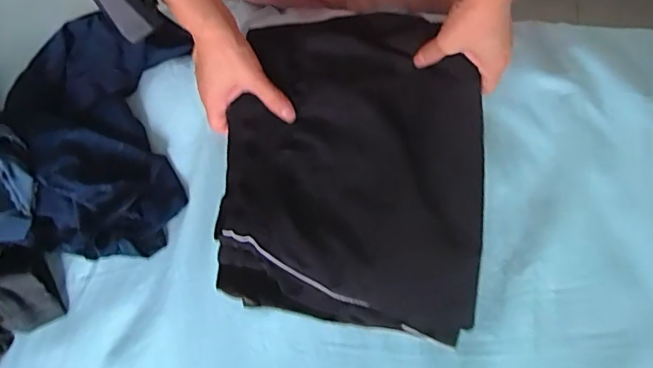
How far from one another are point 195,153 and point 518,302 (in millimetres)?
360

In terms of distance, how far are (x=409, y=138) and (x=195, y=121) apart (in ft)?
0.772

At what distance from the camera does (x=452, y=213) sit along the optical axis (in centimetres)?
47.4

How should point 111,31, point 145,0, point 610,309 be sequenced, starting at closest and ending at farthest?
point 145,0
point 610,309
point 111,31

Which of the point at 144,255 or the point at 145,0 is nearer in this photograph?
the point at 145,0

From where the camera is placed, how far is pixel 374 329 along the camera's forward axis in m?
0.500

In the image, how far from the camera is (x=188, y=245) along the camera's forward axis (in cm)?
52.6

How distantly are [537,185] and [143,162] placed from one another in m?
0.402

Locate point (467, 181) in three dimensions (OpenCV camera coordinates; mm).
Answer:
(133, -3, 480)

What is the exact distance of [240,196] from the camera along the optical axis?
0.499 meters

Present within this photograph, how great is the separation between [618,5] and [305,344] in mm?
1021

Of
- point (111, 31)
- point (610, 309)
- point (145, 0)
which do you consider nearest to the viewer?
point (145, 0)

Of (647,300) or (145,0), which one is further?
(647,300)

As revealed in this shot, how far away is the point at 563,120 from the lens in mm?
518

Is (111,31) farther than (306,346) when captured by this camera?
Yes

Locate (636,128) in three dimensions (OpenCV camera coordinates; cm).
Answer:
(31.5, -5.6, 50.8)

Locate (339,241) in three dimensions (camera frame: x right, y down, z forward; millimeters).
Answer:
(13, 52, 475)

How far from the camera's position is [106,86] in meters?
0.555

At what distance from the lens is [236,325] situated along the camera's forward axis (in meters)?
0.512

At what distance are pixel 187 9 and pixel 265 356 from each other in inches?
12.74

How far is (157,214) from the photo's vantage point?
533 millimetres

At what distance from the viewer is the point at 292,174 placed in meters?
0.503

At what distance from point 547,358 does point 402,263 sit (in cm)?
16.5
